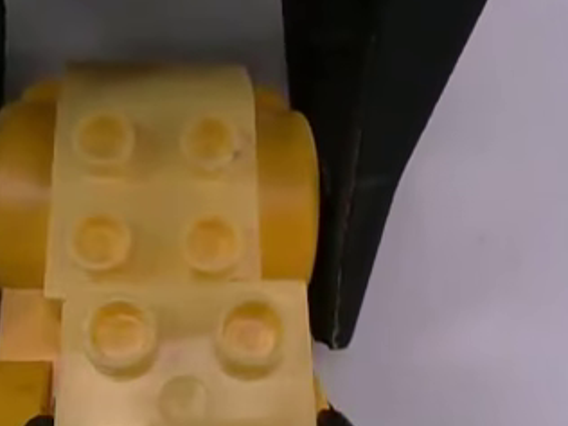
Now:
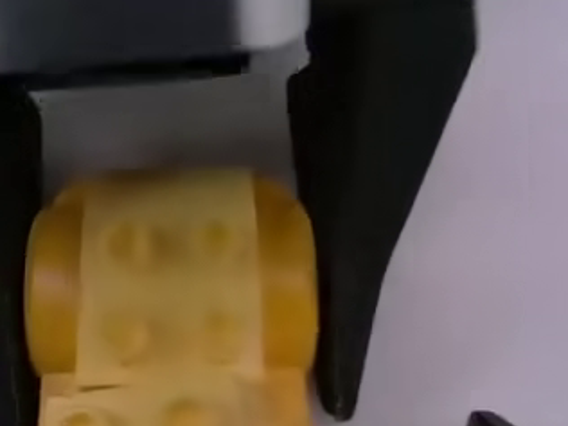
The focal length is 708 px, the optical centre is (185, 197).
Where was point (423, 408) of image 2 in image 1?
[418, 347]
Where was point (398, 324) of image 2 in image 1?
[395, 255]
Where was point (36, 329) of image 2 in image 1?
out of view
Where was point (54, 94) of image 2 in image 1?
out of view
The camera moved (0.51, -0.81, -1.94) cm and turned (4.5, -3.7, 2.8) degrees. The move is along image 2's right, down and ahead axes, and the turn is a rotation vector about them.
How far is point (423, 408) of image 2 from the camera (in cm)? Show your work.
Same point in image 1: (418, 347)
Lens distortion: small
With the camera's turn undone = (418, 347) rotated by (-4.5, 3.7, -2.8) degrees = (484, 397)
Parallax in x = 484 - 423 = 61 px
Pixels from centre = 484 - 185 = 299 px
Depth = (focal length * move right - pixels from centre * move ahead) / parallax = (708 * 0.51 - 299 * (-1.94)) / 61 = (361.08 - (-580.06)) / 61 = 941.14 / 61 = 15.4 cm
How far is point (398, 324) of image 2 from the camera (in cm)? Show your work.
Same point in image 1: (395, 255)
Lens distortion: small
With the camera's turn undone = (395, 255) rotated by (-4.5, 3.7, -2.8) degrees = (452, 302)
Parallax in x = 452 - 398 = 54 px
Pixels from centre = 452 - 185 = 267 px
Depth = (focal length * move right - pixels from centre * move ahead) / parallax = (708 * 0.51 - 267 * (-1.94)) / 54 = (361.08 - (-517.98)) / 54 = 879.06 / 54 = 16.3 cm
